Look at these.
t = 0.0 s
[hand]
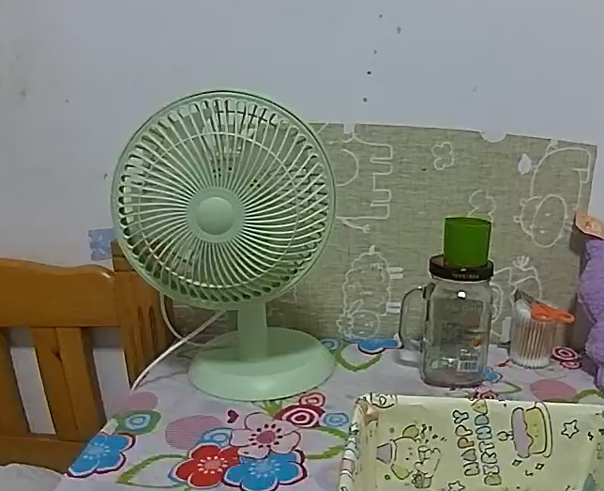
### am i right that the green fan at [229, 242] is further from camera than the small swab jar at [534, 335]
no

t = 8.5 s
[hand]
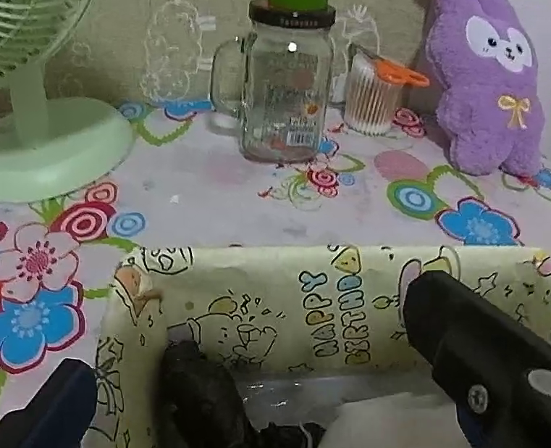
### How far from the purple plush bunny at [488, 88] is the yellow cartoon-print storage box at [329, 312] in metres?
about 0.335 metres

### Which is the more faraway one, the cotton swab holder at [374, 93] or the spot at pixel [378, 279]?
the cotton swab holder at [374, 93]

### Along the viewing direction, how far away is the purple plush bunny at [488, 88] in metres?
about 0.400 metres

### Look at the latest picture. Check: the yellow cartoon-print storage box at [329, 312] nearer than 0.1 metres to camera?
no

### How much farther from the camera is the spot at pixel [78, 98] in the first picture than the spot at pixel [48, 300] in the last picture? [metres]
0.494 metres

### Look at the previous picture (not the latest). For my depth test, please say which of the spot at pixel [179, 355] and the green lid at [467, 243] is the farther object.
the spot at pixel [179, 355]

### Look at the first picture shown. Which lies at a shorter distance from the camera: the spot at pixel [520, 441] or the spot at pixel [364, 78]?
the spot at pixel [520, 441]

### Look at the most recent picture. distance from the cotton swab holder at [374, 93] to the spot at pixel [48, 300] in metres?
about 0.358 metres

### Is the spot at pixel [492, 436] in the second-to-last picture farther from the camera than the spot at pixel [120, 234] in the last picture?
yes

